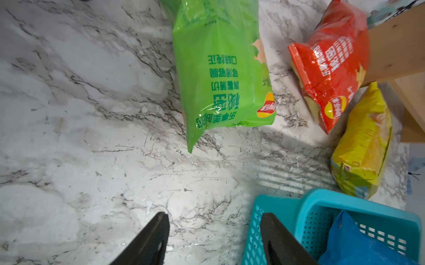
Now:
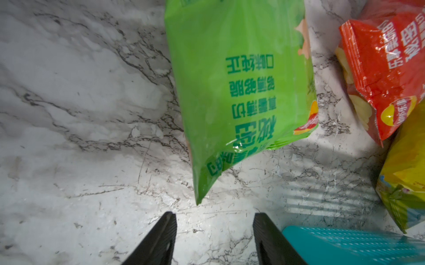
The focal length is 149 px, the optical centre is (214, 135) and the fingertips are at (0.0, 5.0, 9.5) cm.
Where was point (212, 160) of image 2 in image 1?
[198, 116]
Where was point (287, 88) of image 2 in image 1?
[246, 78]
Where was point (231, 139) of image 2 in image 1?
[210, 103]
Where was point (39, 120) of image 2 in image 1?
[79, 94]
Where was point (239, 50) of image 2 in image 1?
[215, 51]
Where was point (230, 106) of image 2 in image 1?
[210, 83]
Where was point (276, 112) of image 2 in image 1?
[239, 91]
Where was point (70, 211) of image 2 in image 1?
[93, 162]
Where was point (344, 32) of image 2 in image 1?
[291, 50]
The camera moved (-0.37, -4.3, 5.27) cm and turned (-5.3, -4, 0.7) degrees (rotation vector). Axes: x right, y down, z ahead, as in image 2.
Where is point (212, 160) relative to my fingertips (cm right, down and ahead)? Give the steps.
Match in image 1: (198, 116)
Lens distortion: small
Corrected for the turn = (198, 116) rotated by (5.3, 4, -0.7) degrees = (208, 102)
Disparity in y = 102 - 160 = -58 px
Pixels from centre = 102 - 135 = -33 px
Depth = (focal length * move down - pixels from centre * move ahead) / disparity = (149 * (-4.3) - (-33) * 5.27) / (-58) = (-640.7 - (-173.91)) / (-58) = -466.79 / (-58) = 8.0 cm
Right of the camera = (x - centre x) * depth / focal length = (212 - 214) * 8.0 / 149 = -0.1 cm
Down from the camera = (y - centre y) * depth / focal length = (160 - 135) * 8.0 / 149 = 1.3 cm
Offset = (right, down, depth) - fingertips = (-0.1, 1.3, 8.0) - (0.0, 5.0, 9.5) = (-0.1, -3.7, -1.5) cm
If I closed now, would that point be between the fingertips? no
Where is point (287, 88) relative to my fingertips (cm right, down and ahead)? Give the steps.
Match in image 1: (246, 78)
Lens distortion: small
Corrected for the turn = (246, 78) rotated by (5.3, 4, -0.7) degrees = (258, 60)
Disparity in x = 258 - 287 = -29 px
Pixels from centre = 258 - 214 = 44 px
Depth = (focal length * move right - pixels from centre * move ahead) / disparity = (149 * (-0.37) - 44 * 5.27) / (-29) = (-55.13 - 231.88) / (-29) = -287.01 / (-29) = 9.9 cm
Right of the camera ≈ 4.9 cm
Down from the camera ≈ -2.9 cm
Offset = (right, down, depth) - fingertips = (4.9, -2.9, 9.9) - (0.0, 5.0, 9.5) = (4.9, -7.9, 0.4) cm
If I closed now, would that point be between the fingertips? no
